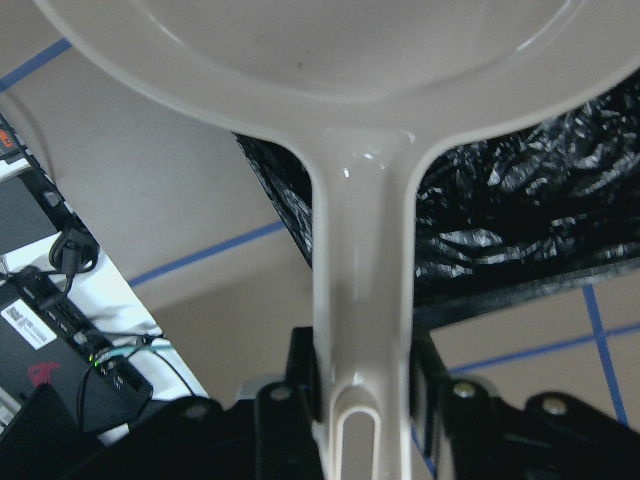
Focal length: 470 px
Prompt: Now determine: point (63, 406) or point (489, 423), which is farther from the camera? Reply in plain English.
Response: Of point (63, 406) and point (489, 423), the more distant from the viewpoint is point (63, 406).

Prompt: If I'm looking through this camera, how far away is point (184, 321)? Reply in plain English.
Response: From the lens, point (184, 321) is about 570 mm away.

Prompt: Tell me if point (51, 351) is beyond 2000 mm from the camera. Write 1 for yes and 0 for no.
Response: 0

Prompt: hey which is further back, point (271, 326) or point (136, 123)
Reply in plain English.
Response: Between point (271, 326) and point (136, 123), the greater distance from the camera belongs to point (271, 326).

